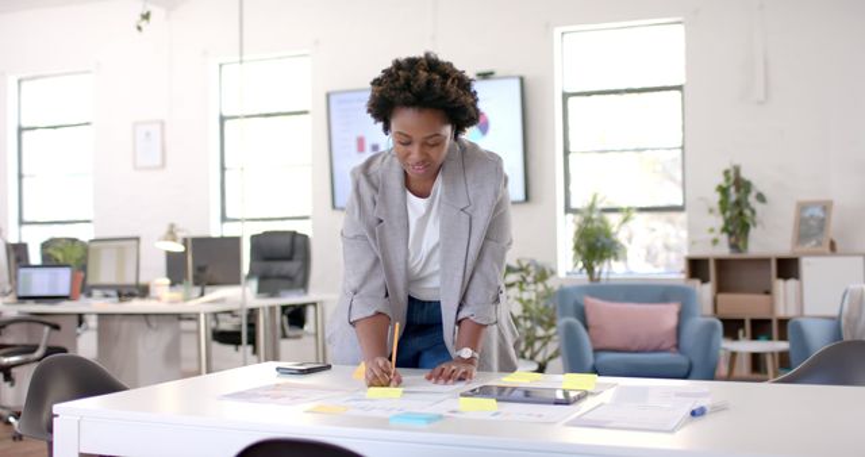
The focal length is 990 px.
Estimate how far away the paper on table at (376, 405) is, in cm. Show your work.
Endpoints: (323, 401), (443, 402)
Actual size ≈ 22.4 cm
Size in the image = √((443 − 323)² + (402 − 401)²) = 120 px
Depth = focal length × actual size ÷ size in the image = 990 × 22.4 ÷ 120 = 184.8 cm
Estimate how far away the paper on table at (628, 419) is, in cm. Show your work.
Endpoints: (578, 414), (685, 421)
Actual size ≈ 17.8 cm
Size in the image = √((685 − 578)² + (421 − 414)²) = 107 px
Depth = focal length × actual size ÷ size in the image = 990 × 17.8 ÷ 107 = 164.7 cm
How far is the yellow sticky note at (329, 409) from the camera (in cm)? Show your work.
Endpoints: (308, 409), (346, 409)
Actual size ≈ 7.0 cm
Size in the image = 346 − 308 = 38 px
Depth = focal length × actual size ÷ size in the image = 990 × 7.0 ÷ 38 = 182.4 cm
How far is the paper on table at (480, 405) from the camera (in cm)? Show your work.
Endpoints: (458, 404), (497, 404)
Actual size ≈ 7.0 cm
Size in the image = 497 − 458 = 39 px
Depth = focal length × actual size ÷ size in the image = 990 × 7.0 ÷ 39 = 177.7 cm
